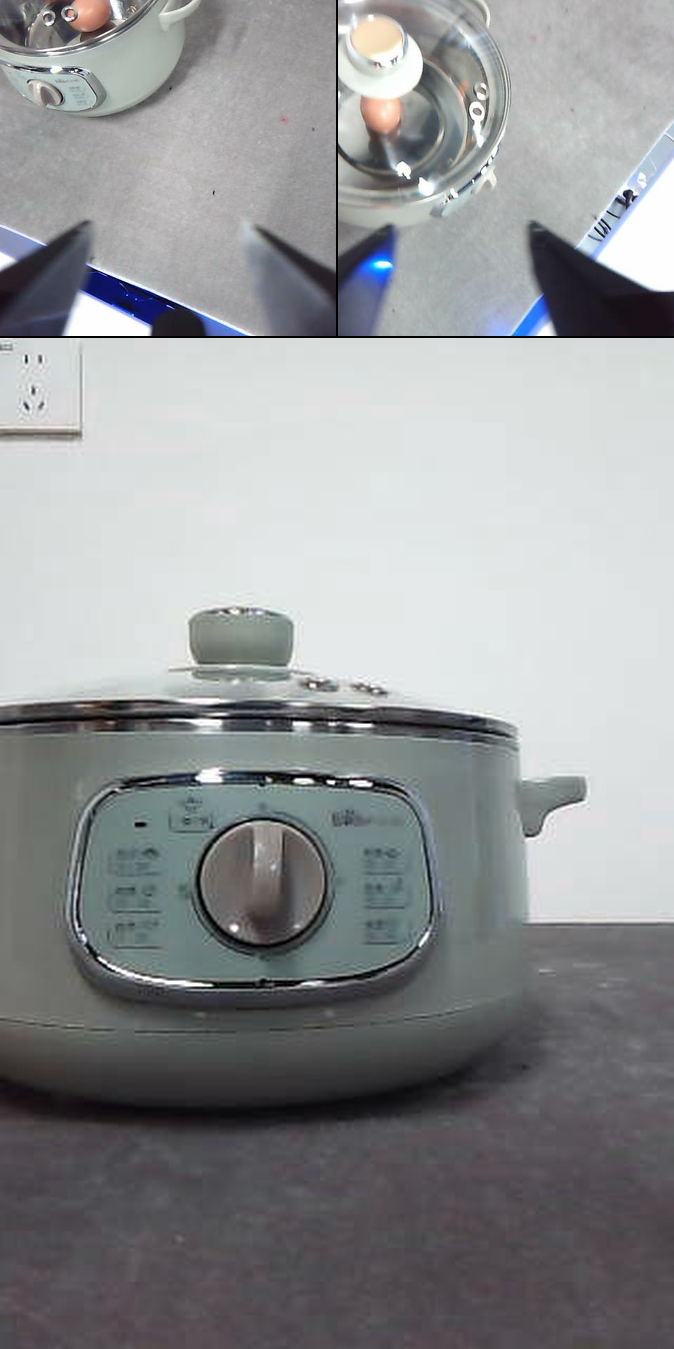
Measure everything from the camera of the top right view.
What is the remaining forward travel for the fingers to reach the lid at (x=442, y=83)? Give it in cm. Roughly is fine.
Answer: 29 centimetres.
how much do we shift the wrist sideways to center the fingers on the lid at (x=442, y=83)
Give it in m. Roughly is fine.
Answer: 0.02 metres to the left.
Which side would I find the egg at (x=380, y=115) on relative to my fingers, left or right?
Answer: Left.
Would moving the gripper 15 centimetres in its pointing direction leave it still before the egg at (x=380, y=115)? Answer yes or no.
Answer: Yes.
